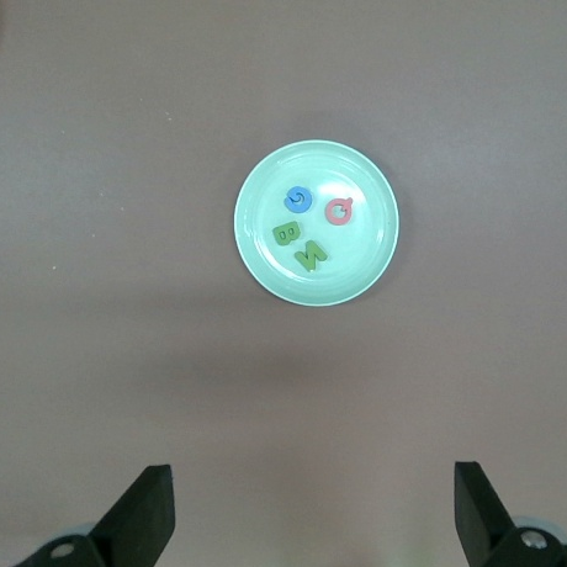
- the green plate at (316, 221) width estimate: 19.8 centimeters
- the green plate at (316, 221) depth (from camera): 59.6 centimeters
